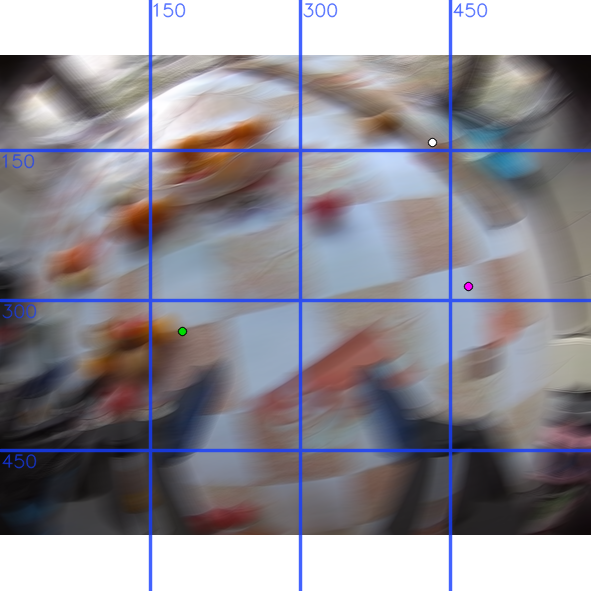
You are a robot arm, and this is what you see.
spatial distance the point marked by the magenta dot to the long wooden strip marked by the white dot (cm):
13.9
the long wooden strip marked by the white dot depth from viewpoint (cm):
13.9
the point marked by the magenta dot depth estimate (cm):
13.2
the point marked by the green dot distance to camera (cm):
15.5
